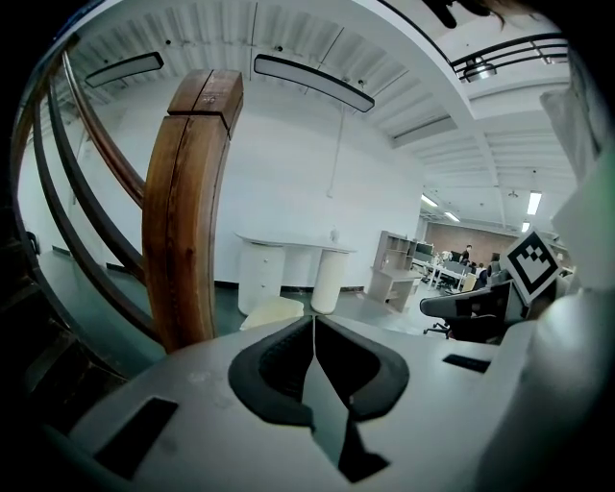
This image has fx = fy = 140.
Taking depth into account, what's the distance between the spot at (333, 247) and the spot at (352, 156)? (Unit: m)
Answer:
1.285m.
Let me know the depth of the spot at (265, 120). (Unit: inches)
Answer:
49.9in.
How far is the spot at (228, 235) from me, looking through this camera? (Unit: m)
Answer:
1.418m.
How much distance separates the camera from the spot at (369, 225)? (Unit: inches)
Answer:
76.7in.
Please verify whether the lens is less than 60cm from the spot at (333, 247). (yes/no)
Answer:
No.
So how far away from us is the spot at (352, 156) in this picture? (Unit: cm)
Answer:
166.3cm.
